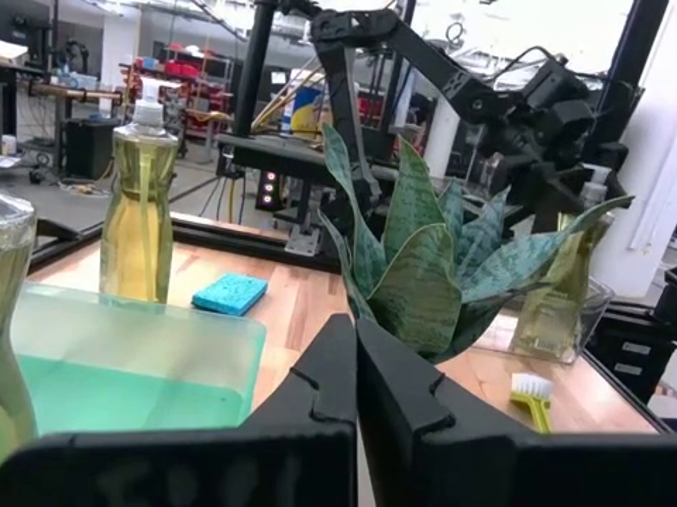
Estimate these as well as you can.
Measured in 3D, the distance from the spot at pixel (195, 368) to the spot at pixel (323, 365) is 32.2cm.
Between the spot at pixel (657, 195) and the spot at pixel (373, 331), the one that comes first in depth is the spot at pixel (373, 331).
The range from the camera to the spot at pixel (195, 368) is 36.9cm.
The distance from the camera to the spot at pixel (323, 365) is 7.8cm.
